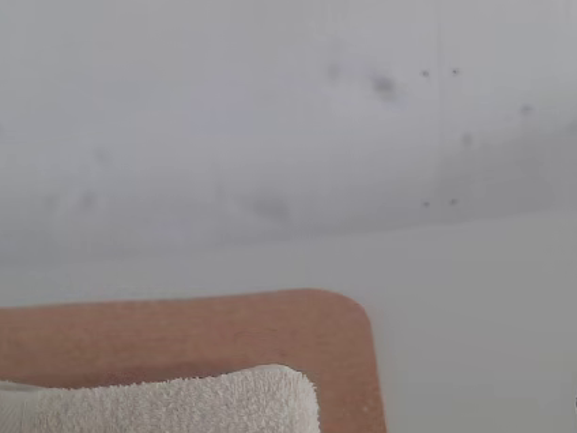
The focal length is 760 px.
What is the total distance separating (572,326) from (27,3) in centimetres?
58.8

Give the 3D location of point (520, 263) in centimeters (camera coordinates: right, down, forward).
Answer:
(14.8, 3.1, 46.1)

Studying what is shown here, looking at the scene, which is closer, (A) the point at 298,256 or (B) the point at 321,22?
(A) the point at 298,256

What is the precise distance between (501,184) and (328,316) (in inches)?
18.35

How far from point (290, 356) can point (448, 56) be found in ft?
1.467

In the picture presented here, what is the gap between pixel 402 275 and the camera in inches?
18.26

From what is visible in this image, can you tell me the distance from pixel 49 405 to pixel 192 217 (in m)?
0.479

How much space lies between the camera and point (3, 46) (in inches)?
28.24

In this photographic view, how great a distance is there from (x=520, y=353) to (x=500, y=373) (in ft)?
0.067

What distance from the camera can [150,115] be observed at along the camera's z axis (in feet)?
2.519

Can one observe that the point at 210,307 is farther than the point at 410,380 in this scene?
Yes

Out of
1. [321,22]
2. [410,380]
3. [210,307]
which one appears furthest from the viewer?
[321,22]

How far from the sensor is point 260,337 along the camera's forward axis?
0.413 meters

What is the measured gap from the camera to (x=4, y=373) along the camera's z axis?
396 millimetres

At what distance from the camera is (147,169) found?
80.4cm

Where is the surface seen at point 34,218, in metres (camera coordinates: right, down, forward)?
(-0.296, 0.004, 0.834)

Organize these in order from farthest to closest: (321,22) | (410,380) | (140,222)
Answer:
1. (140,222)
2. (321,22)
3. (410,380)

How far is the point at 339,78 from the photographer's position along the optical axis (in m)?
0.751

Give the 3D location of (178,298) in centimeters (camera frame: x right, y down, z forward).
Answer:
(-6.6, 5.0, 44.8)

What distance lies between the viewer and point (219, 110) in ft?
2.522

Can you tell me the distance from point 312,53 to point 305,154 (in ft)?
0.378

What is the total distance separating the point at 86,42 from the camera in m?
0.720

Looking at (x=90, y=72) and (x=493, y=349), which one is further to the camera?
(x=90, y=72)
